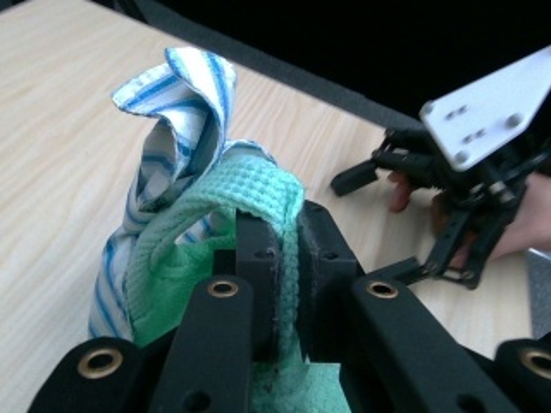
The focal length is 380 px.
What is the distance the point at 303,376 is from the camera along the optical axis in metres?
0.093

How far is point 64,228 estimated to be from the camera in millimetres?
261

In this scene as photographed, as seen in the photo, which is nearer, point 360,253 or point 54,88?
point 360,253

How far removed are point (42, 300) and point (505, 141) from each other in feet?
0.993

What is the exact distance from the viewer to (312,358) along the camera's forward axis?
3.33 inches

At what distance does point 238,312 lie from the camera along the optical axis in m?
0.064

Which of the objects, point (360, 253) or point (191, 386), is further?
point (360, 253)

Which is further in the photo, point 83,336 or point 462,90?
point 462,90

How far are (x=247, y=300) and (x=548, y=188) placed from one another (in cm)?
29.2

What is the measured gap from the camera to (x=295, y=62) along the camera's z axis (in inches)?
51.53

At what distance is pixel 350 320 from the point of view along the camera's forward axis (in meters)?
0.074

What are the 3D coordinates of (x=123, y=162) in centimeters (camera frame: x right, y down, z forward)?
(-13.1, -3.8, 31.2)

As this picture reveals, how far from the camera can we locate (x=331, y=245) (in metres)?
0.086

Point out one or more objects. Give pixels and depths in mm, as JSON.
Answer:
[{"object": "green cloth", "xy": [243, 184], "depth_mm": 105}]

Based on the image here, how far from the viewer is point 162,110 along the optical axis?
0.103 m

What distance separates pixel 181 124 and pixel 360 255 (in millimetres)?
241

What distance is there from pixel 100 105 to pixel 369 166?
0.256m

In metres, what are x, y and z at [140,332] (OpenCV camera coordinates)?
(-0.048, 0.045, 0.128)
